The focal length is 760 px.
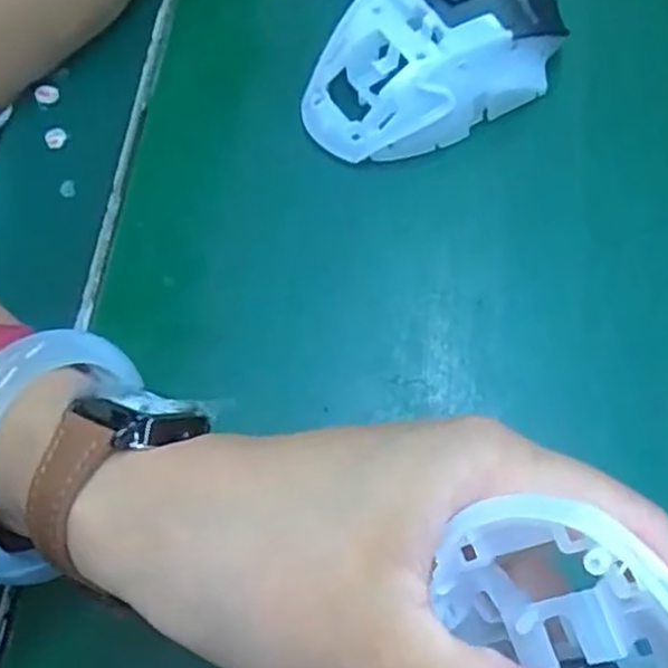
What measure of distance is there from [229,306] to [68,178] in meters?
0.087

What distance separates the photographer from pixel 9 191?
12.36 inches

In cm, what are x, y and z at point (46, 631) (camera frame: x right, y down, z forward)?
(-9.6, 10.0, 25.3)

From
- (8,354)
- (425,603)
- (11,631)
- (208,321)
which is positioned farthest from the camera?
(208,321)

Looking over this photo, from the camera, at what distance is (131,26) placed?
13.75 inches

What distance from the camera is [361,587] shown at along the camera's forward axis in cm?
14.3

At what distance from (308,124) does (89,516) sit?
0.205 m

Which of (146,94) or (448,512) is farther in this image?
(146,94)

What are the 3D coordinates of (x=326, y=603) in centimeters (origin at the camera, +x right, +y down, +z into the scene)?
(-0.1, 5.1, 14.1)

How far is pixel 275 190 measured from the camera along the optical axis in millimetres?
320

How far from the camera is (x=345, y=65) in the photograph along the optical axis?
0.313m

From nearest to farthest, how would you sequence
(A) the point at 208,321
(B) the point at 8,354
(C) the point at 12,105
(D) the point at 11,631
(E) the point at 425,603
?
(E) the point at 425,603 < (B) the point at 8,354 < (D) the point at 11,631 < (A) the point at 208,321 < (C) the point at 12,105

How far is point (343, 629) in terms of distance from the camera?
14.0cm

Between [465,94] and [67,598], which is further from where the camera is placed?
[465,94]

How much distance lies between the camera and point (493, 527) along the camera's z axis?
152mm

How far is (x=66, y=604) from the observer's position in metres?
0.255

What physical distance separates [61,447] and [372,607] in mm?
76

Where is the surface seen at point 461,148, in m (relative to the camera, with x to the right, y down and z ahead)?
(0.052, -0.075, 0.315)

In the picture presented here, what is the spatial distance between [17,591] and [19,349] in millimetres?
102

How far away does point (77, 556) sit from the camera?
159 mm

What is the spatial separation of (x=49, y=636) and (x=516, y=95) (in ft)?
0.884

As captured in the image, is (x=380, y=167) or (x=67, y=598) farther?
(x=380, y=167)

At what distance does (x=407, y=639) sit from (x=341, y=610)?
14 millimetres
